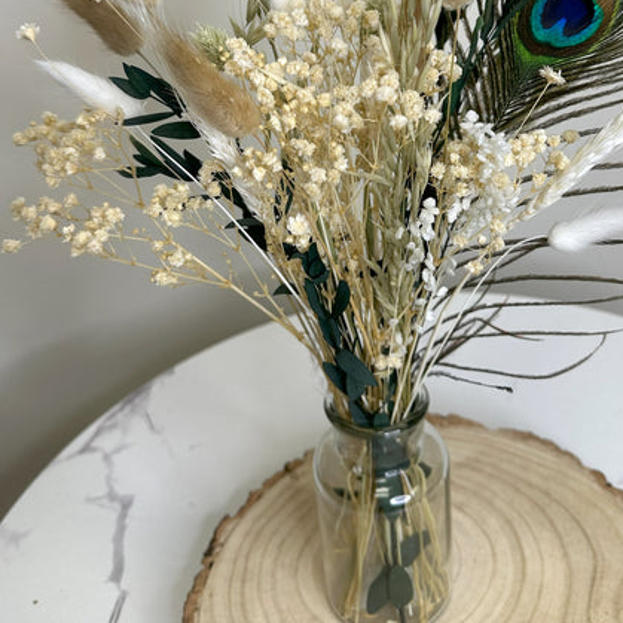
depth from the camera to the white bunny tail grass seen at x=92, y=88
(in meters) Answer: 0.609 meters.
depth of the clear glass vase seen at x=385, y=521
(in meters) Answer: 0.687 meters.
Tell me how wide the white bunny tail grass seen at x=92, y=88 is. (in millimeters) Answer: 13 millimeters.
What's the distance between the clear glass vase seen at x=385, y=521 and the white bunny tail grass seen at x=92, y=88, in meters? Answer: 0.245 meters.
